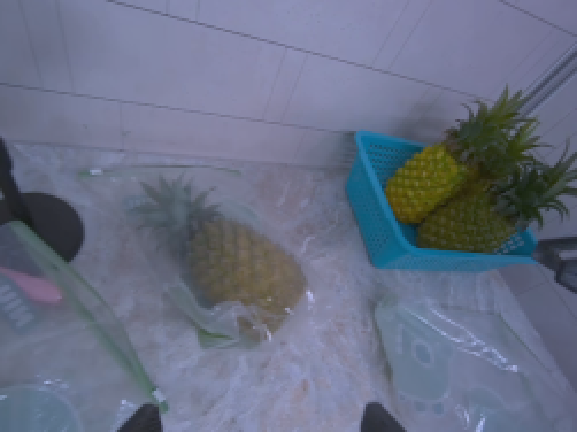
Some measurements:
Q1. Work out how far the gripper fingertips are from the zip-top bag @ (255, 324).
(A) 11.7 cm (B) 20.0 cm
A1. B

